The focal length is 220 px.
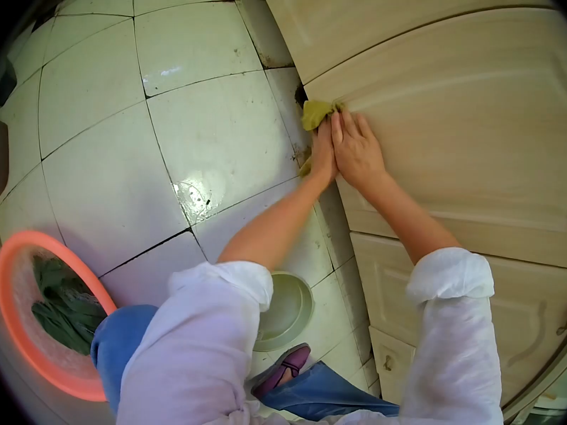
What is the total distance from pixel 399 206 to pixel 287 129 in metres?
0.357

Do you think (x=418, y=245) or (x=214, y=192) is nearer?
(x=418, y=245)

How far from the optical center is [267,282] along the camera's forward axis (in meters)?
0.265

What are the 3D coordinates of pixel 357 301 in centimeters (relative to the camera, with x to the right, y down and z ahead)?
(25.1, 30.5, 67.2)

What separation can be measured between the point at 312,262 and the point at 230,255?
338 mm

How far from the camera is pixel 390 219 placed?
269mm

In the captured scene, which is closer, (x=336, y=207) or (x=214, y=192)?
(x=214, y=192)

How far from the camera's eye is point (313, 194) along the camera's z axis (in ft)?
1.170

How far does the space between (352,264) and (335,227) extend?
0.144 meters

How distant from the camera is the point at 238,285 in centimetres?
22.6

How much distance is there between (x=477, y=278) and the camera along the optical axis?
0.157 metres

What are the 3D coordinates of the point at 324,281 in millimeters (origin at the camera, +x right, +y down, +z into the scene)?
(119, 202, 605)

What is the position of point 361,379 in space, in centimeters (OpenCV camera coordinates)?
(36.9, 82.6, 78.4)

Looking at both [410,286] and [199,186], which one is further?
[199,186]

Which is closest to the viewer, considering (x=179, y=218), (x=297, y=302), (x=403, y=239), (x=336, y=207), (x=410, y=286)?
(x=410, y=286)

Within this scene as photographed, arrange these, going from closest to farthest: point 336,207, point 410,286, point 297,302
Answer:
point 410,286, point 297,302, point 336,207

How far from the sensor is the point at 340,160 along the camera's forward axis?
34.9 centimetres

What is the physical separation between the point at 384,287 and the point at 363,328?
0.366 metres

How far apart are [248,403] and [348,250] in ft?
1.772

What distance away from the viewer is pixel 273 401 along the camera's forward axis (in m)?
0.426

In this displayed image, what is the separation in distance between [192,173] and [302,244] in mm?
314

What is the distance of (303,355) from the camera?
0.564 m

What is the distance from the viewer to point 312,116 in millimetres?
398
